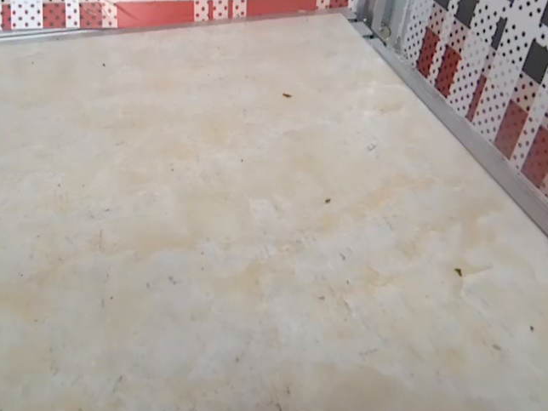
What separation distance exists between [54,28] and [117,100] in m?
0.15

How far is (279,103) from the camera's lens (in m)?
0.39

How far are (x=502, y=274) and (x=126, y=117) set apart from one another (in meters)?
0.23

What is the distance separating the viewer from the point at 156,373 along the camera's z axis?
9.35 inches

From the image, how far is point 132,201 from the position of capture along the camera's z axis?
30.7cm

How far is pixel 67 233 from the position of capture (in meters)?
0.28

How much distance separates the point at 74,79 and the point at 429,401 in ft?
0.95

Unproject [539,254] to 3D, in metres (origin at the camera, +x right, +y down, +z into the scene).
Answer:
(0.132, 0.021, 0.319)

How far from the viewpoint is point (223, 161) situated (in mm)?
341

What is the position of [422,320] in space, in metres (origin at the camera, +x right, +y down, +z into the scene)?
(0.064, 0.046, 0.278)

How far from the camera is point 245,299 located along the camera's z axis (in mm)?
271

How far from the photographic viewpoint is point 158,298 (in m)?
0.26

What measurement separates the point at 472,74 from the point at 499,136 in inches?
2.06

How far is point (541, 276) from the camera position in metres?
0.31

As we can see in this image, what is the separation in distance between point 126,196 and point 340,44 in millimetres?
233

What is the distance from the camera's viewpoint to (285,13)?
0.53m

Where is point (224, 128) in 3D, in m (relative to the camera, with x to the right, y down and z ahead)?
(-0.034, -0.048, 0.366)
